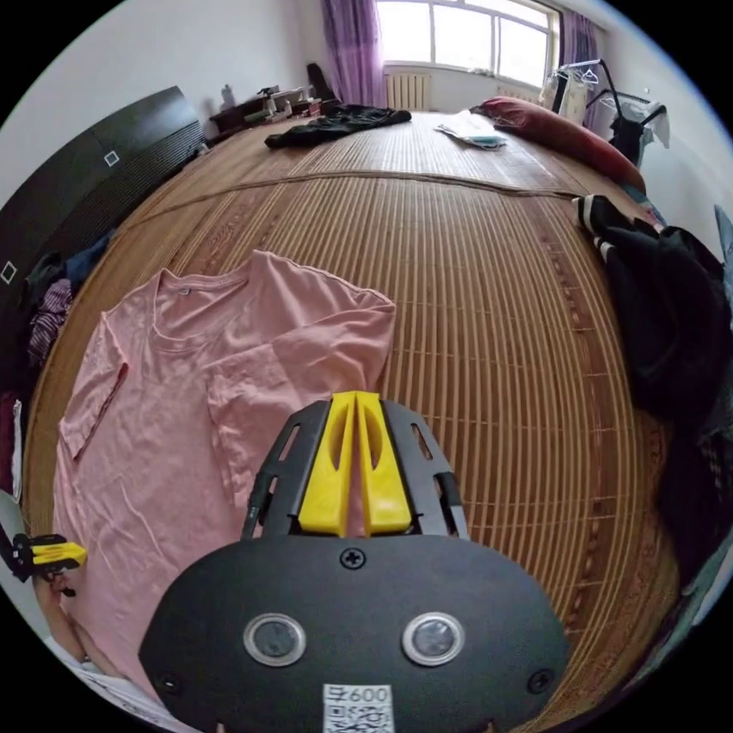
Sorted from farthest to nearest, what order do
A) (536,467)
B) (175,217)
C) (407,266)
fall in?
(175,217) → (407,266) → (536,467)

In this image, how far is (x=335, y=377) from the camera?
0.377 metres

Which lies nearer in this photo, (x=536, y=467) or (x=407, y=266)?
(x=536, y=467)

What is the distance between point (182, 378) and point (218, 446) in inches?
6.93

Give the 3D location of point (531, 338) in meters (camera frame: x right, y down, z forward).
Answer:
(0.318, -0.054, 0.409)

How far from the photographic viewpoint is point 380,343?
399mm

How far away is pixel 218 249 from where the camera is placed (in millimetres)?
567

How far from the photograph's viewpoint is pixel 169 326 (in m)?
0.460

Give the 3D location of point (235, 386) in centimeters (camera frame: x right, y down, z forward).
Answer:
(-22.6, 3.5, 38.2)

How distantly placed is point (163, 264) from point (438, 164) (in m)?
1.025

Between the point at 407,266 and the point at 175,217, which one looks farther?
the point at 175,217

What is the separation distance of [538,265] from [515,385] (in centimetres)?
33.6

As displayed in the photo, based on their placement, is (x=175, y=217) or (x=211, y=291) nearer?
(x=211, y=291)

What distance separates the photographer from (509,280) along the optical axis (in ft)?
1.520

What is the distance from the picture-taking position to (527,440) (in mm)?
340

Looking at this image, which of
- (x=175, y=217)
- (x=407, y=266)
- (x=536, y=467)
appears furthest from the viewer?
(x=175, y=217)

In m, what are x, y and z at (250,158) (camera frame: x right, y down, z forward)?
(-0.619, -1.152, 0.952)

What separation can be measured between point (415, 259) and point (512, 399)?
1.117 ft

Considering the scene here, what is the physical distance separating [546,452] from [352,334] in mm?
387

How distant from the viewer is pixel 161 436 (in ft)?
1.180

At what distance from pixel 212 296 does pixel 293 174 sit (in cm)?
63.1

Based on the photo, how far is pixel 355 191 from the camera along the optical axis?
0.628 metres

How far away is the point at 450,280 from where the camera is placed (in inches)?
18.41
